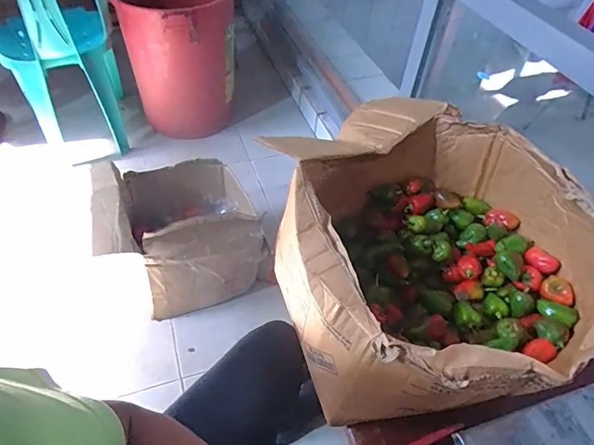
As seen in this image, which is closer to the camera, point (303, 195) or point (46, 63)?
point (303, 195)

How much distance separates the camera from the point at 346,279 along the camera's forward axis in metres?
0.54

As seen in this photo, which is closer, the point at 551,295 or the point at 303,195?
the point at 303,195

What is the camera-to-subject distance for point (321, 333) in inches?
21.92

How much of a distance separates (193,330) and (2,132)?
4.130ft

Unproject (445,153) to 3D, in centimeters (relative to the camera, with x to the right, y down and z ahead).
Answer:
(29.3, -13.6, 84.8)

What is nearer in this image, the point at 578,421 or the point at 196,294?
the point at 578,421

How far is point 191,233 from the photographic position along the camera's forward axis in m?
1.00

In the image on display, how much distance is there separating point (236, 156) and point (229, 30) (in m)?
0.46

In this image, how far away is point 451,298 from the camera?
73.6cm

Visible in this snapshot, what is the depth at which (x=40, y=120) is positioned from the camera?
165.0cm

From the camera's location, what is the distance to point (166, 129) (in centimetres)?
199.9

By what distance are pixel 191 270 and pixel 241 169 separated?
697mm

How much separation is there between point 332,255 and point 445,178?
0.44m

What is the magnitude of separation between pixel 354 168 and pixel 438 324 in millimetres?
340

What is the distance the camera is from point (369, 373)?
52.0 cm

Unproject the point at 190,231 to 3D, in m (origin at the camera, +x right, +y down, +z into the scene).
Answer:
(-0.256, 0.021, 0.999)

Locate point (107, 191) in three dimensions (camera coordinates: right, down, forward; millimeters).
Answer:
(-469, -76, 1027)

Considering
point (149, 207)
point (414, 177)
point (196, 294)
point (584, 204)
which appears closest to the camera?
point (584, 204)

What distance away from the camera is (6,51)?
53.71 inches

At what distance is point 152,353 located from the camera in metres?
1.19

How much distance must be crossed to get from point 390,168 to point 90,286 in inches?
73.02

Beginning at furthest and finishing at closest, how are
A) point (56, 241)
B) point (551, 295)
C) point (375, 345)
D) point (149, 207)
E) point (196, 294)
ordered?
1. point (56, 241)
2. point (149, 207)
3. point (196, 294)
4. point (551, 295)
5. point (375, 345)
